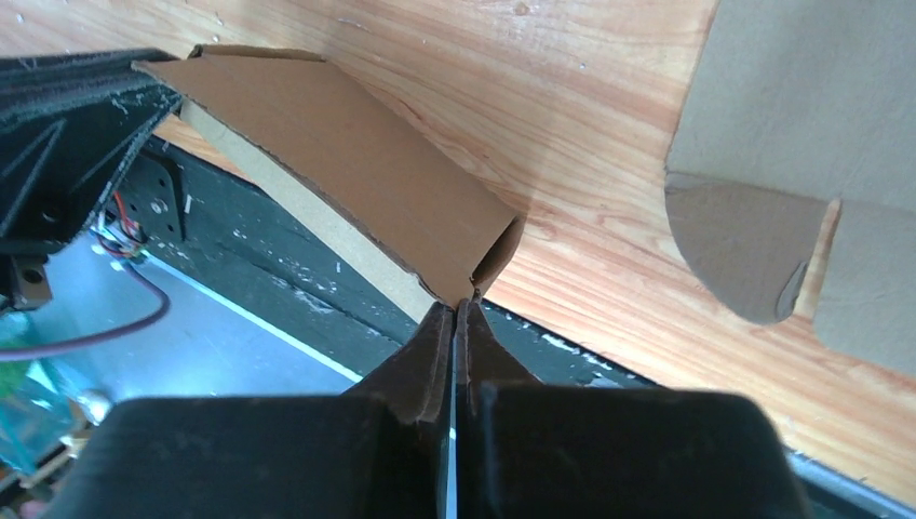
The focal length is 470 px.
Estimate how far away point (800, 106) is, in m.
0.157
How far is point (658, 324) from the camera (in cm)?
22.5
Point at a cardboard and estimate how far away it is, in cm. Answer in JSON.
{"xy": [399, 210], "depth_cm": 16.2}
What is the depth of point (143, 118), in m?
0.156
